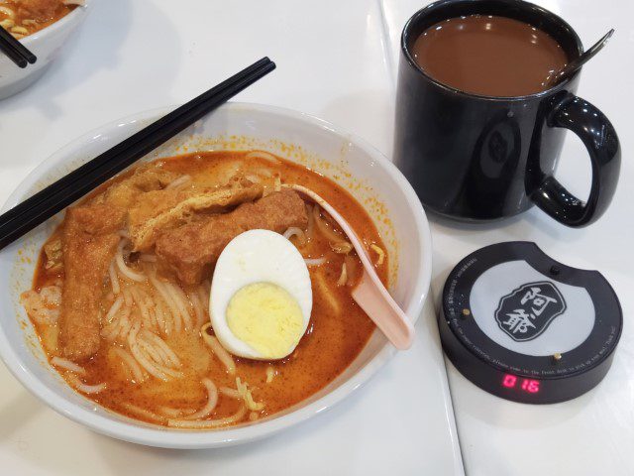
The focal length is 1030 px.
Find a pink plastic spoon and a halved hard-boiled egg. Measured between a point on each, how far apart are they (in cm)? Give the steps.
Pink plastic spoon: at (370, 285), depth ≈ 48.1 cm
Halved hard-boiled egg: at (261, 296), depth ≈ 47.2 cm
Gap across the image ≈ 5.1 cm
Depth gap = 48.1 − 47.2 = 0.9 cm
Total distance = √(gap across the image² + depth gap²) = √(5.1² + 0.9²) = 5.2 cm
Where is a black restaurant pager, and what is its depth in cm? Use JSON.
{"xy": [528, 324], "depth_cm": 48.9}
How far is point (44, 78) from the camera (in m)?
0.628
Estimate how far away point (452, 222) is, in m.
0.559
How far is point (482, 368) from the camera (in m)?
0.478
